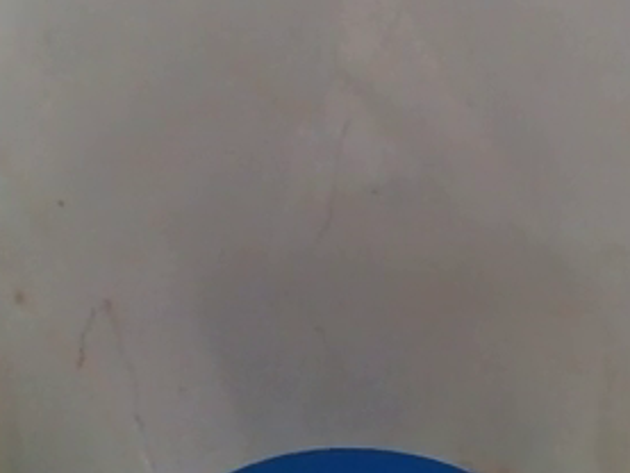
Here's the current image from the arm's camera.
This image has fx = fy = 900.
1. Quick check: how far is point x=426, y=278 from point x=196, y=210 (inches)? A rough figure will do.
The distance is about 1 inch.
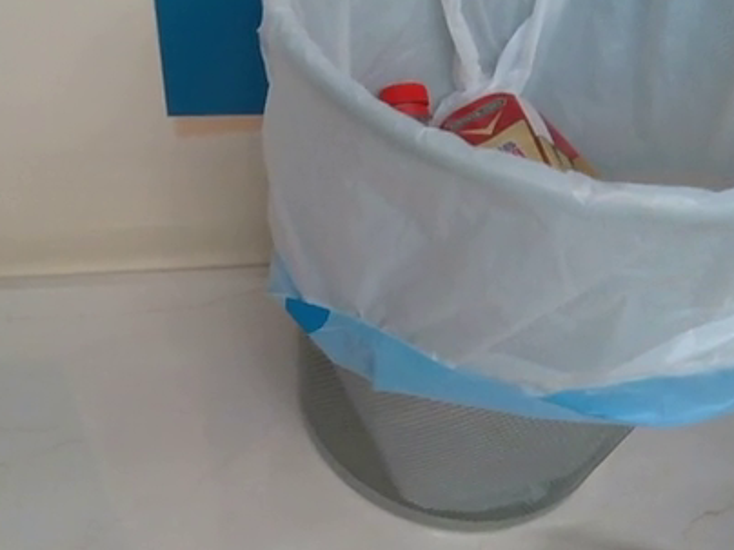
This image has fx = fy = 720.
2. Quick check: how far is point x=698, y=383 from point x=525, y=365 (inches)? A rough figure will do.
The distance is about 3 inches.
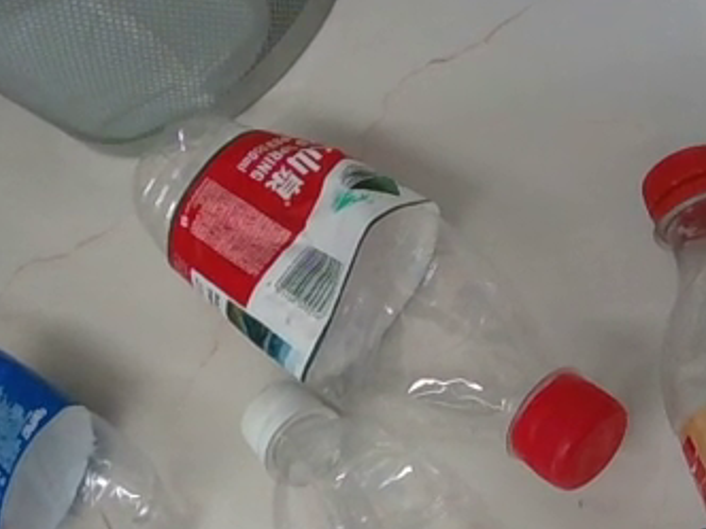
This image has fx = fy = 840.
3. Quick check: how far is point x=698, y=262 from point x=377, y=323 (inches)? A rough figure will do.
The distance is about 4 inches.
